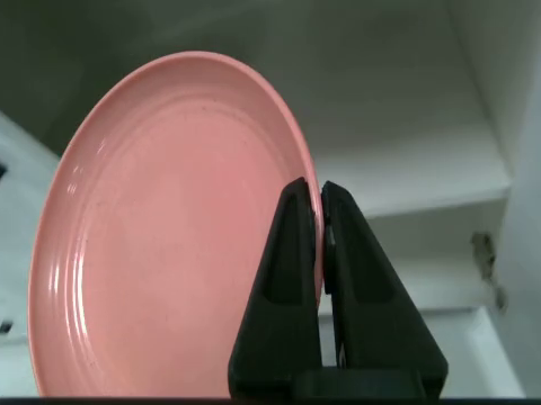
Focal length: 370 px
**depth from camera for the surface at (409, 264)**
About 59.6 centimeters.

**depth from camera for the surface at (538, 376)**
About 39.1 centimeters.

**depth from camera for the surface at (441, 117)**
About 38.2 centimeters.

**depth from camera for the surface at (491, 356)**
About 59.1 centimeters.

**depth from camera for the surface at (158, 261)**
About 16.8 centimeters.

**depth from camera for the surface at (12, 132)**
About 29.9 centimeters.

